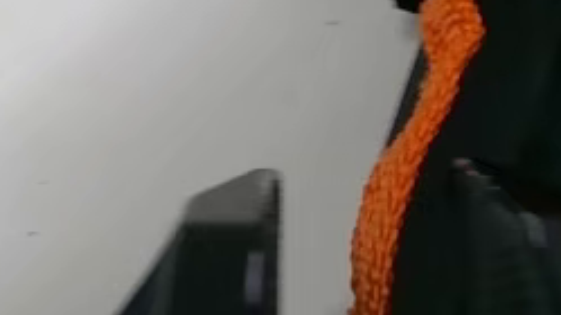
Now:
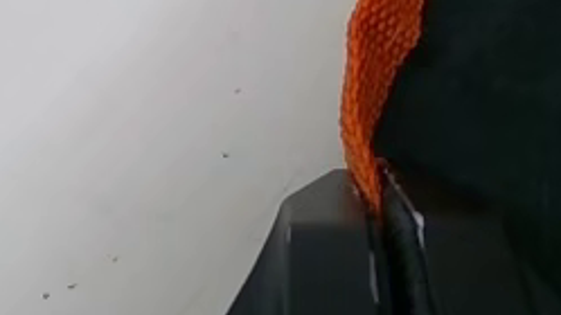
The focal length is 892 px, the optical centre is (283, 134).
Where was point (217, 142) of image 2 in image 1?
[26, 225]
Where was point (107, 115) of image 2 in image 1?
out of view
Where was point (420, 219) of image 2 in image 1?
on the gripper
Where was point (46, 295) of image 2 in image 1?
out of view
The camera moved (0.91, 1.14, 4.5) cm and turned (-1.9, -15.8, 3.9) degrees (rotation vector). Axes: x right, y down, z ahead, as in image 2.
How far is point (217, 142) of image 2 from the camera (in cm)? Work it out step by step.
In image 1: (26, 225)
Lens distortion: small
With the camera's turn undone = (26, 225) rotated by (1.9, 15.8, -3.9) degrees = (284, 200)
Parallax in x = 284 - 217 = 67 px
Pixels from centre = 284 - 283 = 1 px
Depth = (focal length * move right - pixels from centre * move ahead) / parallax = (892 * 0.91 - 1 * 4.5) / 67 = (811.72 - 4.5) / 67 = 807.22 / 67 = 12.0 cm
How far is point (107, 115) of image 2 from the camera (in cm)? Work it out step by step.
In image 1: out of view, so can't triangulate
Depth by eye: about 13.9 cm
